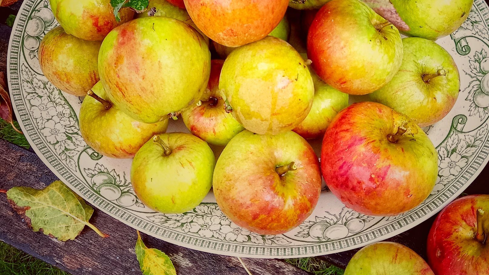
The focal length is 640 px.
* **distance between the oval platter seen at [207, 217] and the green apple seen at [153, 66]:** 12.1 centimetres
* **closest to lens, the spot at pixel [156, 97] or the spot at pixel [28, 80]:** the spot at pixel [156, 97]
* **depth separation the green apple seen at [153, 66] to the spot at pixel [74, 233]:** 8.0 centimetres
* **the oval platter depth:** 44.3 centimetres
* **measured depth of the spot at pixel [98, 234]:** 47.1 centimetres
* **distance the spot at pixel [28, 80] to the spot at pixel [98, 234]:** 12.4 centimetres
